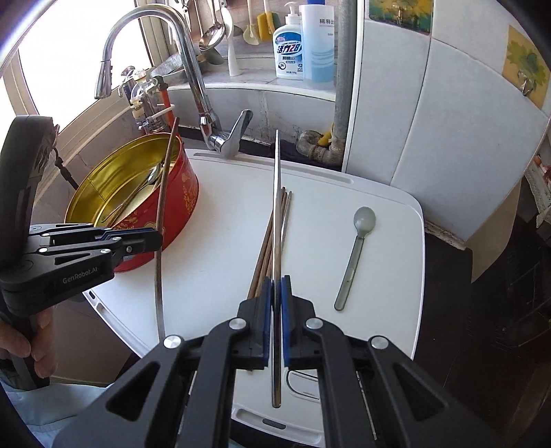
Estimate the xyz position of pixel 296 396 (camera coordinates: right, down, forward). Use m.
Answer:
(0.019, 0.171, 0.165)

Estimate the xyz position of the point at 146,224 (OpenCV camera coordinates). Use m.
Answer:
(-0.172, -0.007, 0.236)

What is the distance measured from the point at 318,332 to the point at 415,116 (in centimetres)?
29.6

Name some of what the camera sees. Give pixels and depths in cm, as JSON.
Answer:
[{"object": "grey pipe", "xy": [344, 86], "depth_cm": 25.7}, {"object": "chrome faucet", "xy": [193, 79], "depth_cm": 29.8}, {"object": "grey plastic spoon", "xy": [356, 248], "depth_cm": 25.9}, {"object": "metal chopstick", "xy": [276, 206], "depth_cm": 16.0}]

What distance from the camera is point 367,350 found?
0.209ft

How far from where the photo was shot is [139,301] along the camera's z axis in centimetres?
23.5

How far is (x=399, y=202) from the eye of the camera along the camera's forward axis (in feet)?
0.990

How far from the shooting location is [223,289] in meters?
0.243

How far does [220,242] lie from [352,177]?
24.2cm

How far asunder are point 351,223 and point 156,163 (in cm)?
42.4

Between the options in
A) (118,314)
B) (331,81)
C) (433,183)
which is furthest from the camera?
(331,81)

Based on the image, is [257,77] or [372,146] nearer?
[372,146]

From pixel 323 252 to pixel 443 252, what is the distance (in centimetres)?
25.1

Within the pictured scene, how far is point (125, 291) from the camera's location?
245mm

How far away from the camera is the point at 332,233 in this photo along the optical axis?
27.7 cm

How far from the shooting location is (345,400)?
42 mm

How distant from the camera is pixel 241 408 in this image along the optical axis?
160 mm

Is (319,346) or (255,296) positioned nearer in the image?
(319,346)
